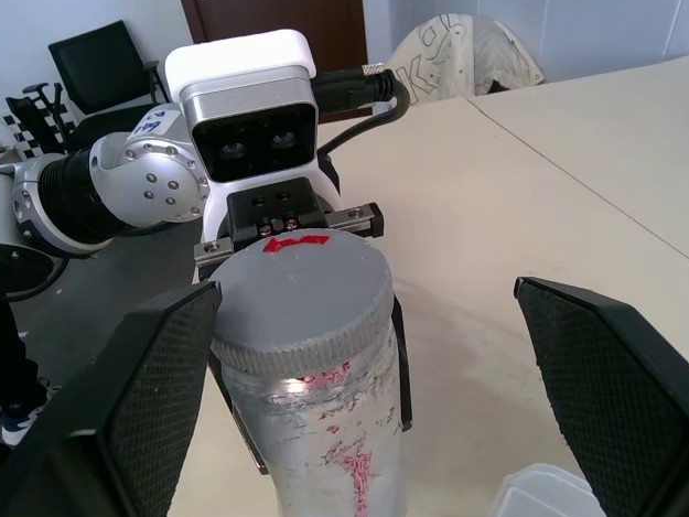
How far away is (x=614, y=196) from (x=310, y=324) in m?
0.434

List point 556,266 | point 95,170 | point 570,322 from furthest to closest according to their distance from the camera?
point 556,266 > point 95,170 > point 570,322

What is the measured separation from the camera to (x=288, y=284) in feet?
0.350

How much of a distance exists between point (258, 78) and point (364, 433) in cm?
11.1

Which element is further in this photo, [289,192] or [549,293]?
[289,192]

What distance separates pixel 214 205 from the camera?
18.5cm

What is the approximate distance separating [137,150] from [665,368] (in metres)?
0.242

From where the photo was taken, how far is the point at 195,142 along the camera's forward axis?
0.145m

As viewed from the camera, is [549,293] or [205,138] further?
[205,138]

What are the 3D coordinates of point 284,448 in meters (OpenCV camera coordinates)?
(-0.015, 0.046, 0.105)

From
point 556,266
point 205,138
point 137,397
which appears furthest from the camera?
point 556,266

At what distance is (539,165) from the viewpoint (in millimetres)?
491

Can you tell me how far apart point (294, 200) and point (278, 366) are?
9.3 centimetres

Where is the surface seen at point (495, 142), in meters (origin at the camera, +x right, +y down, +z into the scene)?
(0.193, -0.148, 0.554)

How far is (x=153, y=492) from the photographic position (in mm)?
65

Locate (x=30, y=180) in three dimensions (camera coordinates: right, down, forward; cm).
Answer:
(-19.0, -4.7, 25.5)

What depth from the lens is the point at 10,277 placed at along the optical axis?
272mm

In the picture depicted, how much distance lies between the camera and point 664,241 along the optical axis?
0.360 metres

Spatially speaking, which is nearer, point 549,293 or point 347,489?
point 549,293

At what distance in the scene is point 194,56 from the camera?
0.134 m

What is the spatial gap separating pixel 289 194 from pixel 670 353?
0.450ft

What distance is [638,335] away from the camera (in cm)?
6.8

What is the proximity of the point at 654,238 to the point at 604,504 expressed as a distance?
0.370m
